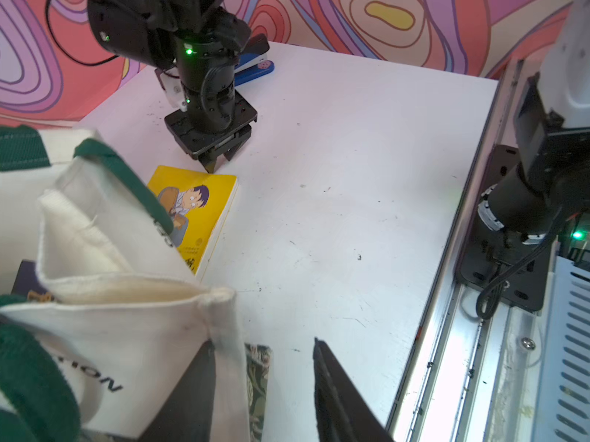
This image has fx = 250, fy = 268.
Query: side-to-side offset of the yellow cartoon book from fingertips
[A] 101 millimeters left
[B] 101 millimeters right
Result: A
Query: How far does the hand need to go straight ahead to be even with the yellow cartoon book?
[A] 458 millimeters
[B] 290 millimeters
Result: B
